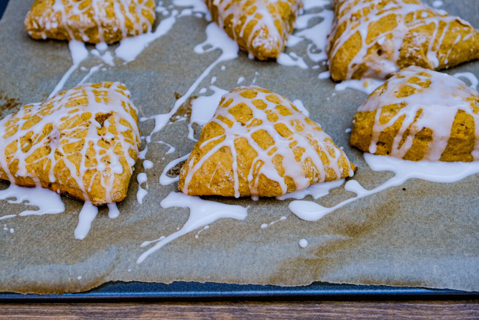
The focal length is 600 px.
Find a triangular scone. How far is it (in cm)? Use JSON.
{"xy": [260, 149], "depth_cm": 34.8}
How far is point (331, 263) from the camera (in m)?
0.32
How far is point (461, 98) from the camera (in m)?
0.36
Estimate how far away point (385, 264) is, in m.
0.32
